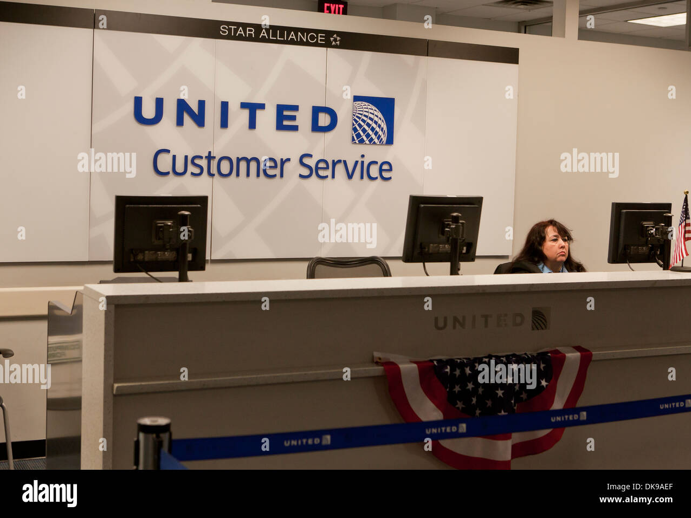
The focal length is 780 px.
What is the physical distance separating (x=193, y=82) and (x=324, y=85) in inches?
35.7

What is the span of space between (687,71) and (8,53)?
532 centimetres

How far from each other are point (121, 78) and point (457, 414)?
317 centimetres

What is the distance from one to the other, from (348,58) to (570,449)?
332cm

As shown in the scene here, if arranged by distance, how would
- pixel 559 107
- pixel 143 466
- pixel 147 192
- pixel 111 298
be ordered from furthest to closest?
1. pixel 559 107
2. pixel 147 192
3. pixel 111 298
4. pixel 143 466

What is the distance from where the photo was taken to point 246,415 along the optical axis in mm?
2550

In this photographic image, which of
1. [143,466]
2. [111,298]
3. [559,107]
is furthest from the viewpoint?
[559,107]

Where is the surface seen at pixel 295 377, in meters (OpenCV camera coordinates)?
(-0.16, 0.39, 2.59)

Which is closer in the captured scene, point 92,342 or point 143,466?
point 143,466

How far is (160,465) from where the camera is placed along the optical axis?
148 centimetres

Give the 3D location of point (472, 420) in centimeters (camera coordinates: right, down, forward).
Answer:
(44, 56, 272)

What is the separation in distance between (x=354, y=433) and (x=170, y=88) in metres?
3.10

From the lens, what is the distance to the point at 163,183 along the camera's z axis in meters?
5.00

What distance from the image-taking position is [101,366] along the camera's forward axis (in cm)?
238

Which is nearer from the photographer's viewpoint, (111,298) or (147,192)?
(111,298)

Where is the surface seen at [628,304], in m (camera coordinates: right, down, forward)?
(1.14, 0.18, 3.16)

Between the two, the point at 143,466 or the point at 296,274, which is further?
the point at 296,274

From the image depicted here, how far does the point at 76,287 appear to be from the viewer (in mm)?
4742

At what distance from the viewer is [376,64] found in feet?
18.1

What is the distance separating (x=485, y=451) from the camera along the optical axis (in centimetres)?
279

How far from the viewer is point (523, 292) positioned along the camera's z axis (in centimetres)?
296

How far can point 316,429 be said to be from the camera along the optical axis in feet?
8.71

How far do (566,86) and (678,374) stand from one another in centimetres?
339
